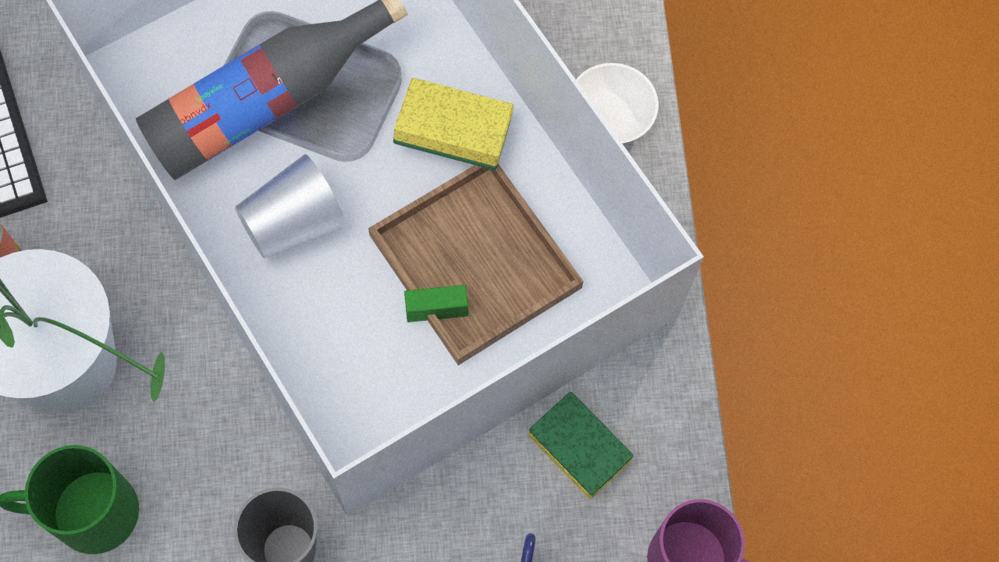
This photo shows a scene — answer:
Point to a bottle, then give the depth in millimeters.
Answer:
(257,87), 1520 millimeters

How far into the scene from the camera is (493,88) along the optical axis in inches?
64.10

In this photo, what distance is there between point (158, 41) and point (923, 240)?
1.302 meters

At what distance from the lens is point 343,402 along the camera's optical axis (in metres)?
1.499

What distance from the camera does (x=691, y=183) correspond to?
239.4 cm

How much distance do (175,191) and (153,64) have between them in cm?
15.7

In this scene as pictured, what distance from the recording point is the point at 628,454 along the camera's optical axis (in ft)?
4.808

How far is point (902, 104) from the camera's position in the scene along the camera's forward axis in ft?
8.047

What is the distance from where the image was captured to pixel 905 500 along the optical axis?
7.280ft

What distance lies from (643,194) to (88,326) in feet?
1.780

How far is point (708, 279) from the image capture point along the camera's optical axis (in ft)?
7.664

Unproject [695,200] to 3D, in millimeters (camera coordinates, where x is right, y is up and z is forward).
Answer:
(316, 129, 2383)

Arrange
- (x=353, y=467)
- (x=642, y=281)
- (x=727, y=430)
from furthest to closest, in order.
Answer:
(x=727, y=430) > (x=642, y=281) > (x=353, y=467)

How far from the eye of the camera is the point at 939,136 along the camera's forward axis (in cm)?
243.4

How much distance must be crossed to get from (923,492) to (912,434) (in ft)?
0.295

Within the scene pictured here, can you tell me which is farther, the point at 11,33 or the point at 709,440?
the point at 11,33

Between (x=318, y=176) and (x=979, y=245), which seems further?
(x=979, y=245)

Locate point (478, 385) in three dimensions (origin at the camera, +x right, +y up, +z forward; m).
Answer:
(-0.022, -0.107, 1.509)
